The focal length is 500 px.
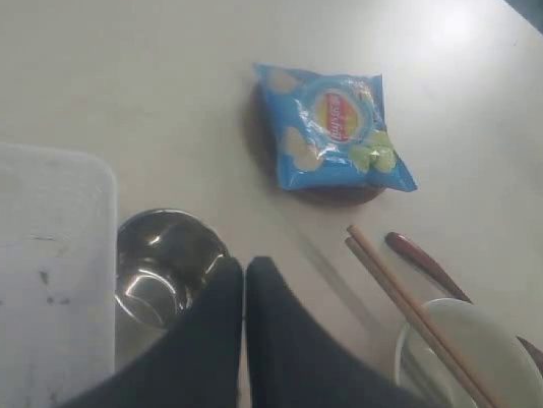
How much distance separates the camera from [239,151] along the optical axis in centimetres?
42.2

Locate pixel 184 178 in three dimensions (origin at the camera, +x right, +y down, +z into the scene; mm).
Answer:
(-68, -20, 385)

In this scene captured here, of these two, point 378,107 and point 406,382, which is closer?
point 406,382

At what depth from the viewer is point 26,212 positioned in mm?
314

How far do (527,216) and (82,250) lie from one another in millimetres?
449

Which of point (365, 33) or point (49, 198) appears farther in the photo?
point (365, 33)

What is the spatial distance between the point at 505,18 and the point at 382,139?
0.484 m

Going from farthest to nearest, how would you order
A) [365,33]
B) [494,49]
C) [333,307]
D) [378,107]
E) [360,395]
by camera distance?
[494,49] > [365,33] > [378,107] > [333,307] > [360,395]

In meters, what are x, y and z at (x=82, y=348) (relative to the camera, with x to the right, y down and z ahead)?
(-0.110, 0.084, 0.297)

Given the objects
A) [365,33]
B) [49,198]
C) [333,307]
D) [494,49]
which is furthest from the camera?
[494,49]

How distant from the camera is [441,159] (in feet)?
1.743

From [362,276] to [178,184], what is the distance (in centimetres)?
16.5

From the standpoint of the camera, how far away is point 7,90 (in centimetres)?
35.9

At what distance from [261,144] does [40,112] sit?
7.06 inches

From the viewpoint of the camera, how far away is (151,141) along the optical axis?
15.32 inches

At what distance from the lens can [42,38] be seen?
39.5 centimetres

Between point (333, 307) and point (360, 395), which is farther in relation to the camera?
point (333, 307)

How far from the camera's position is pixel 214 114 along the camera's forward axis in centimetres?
43.1

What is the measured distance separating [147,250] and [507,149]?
46.5cm

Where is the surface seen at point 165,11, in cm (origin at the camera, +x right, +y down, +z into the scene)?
(-10.3, -18.6, 47.0)

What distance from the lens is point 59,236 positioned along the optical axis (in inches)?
12.65

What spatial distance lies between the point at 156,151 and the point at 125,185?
4.1 centimetres

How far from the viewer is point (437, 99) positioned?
1.913 ft
